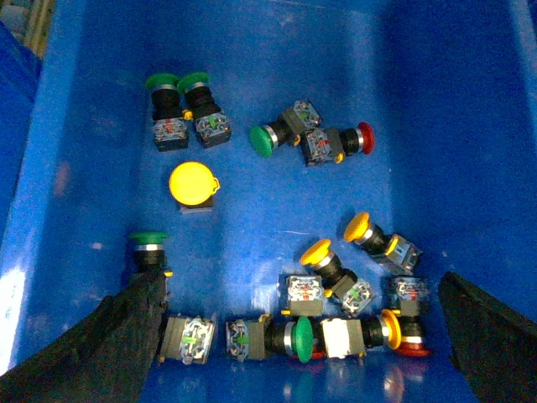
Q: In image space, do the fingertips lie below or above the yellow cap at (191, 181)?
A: In the image, the fingertips are below the yellow cap at (191, 181).
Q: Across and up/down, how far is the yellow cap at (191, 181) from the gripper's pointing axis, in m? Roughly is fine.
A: You'd move 0.07 m to the left and 0.06 m down.
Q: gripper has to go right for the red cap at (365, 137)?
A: Yes.
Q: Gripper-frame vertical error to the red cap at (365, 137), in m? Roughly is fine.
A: The gripper's vertical error to the red cap at (365, 137), expressed in its own frame, is 0.05 m down.
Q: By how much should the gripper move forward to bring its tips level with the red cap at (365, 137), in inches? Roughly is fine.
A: Around 11 in forward.
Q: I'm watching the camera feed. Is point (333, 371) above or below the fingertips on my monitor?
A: Point (333, 371) appears below the fingertips in the 2D image.
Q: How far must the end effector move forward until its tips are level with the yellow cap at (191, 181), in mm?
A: Roughly 185 mm.
